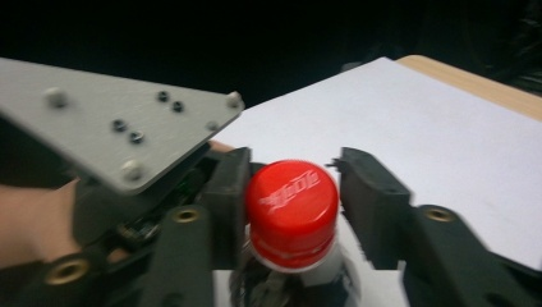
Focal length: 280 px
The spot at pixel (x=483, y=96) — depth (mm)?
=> I'd estimate 447 mm.
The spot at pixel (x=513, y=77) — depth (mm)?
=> I'd estimate 1494 mm.
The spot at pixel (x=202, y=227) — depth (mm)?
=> I'd estimate 64 mm.
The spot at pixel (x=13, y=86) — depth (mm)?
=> I'd estimate 90 mm.
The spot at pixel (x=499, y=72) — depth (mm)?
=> I'd estimate 1462 mm.
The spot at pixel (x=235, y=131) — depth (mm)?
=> I'd estimate 458 mm.
